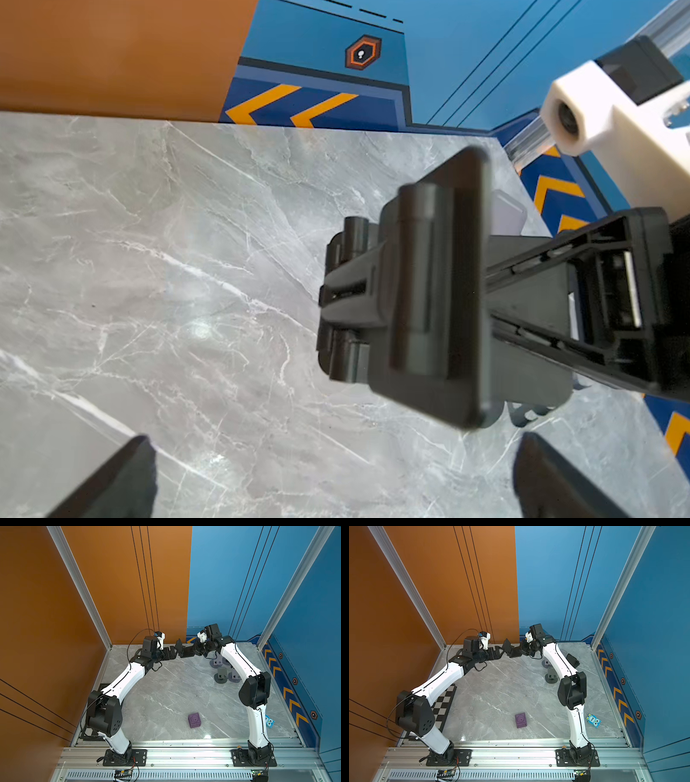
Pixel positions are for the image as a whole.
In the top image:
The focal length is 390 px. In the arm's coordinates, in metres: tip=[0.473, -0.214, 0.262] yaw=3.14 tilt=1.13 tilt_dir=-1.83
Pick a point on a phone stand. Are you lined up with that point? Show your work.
Phone stand: at (428, 300)
Spot straight below the gripper: (175, 495)
Offset right in the picture ≈ 0.015 m
Offset up in the picture ≈ 0.031 m
Picture right, in the arm's axes = (cos(yaw), sin(yaw)) = (cos(3.14), sin(3.14)) = (-1.000, 0.002)
Picture up, in the arm's axes = (-sin(yaw), cos(yaw)) = (-0.002, -1.000)
Move = offset right · picture right + offset up · picture up = 0.015 · (-1.000, 0.002) + 0.031 · (-0.002, -1.000) = (-0.015, -0.031) m
New position = tip + move = (0.473, -0.214) + (-0.015, -0.031) = (0.458, -0.245) m
Distance to move = √((-0.015)² + (-0.031)²) = 0.034 m
Lined up (within 0.02 m)? 0.034 ≥ 0.02, so no
